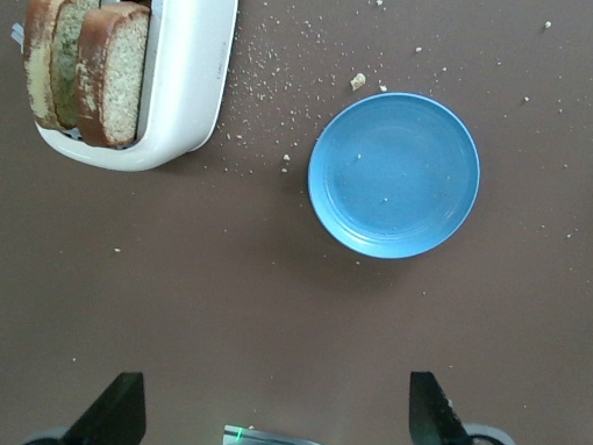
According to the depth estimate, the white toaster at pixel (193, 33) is three hundred seventy-two millimetres from the camera.
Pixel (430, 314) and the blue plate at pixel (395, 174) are two hundred millimetres apart.
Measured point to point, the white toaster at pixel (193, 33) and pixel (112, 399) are three hundred twenty millimetres apart.
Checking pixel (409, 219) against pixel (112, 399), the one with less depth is pixel (112, 399).
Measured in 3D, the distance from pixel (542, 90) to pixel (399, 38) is one hundred seventy-three millimetres.
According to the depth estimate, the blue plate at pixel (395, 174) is five hundred thirty-five millimetres from the camera.
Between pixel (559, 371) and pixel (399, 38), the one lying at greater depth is pixel (559, 371).
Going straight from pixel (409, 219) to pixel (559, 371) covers three hundred thirteen millimetres.
